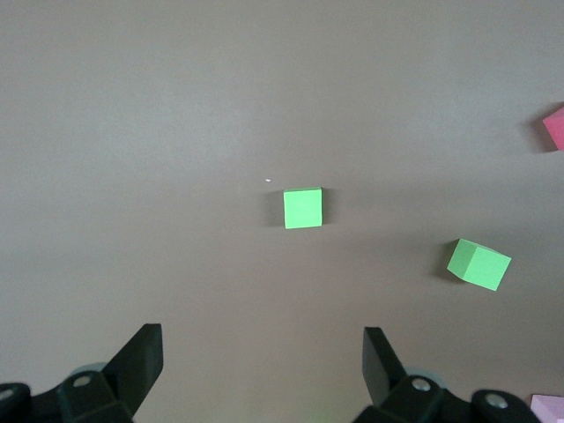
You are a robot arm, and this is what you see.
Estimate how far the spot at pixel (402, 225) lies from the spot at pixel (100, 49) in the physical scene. 0.599 m.
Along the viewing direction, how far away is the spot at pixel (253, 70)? 0.569 m.
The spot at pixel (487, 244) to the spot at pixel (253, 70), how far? 0.510 m.
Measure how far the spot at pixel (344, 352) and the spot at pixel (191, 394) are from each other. 0.313 m.
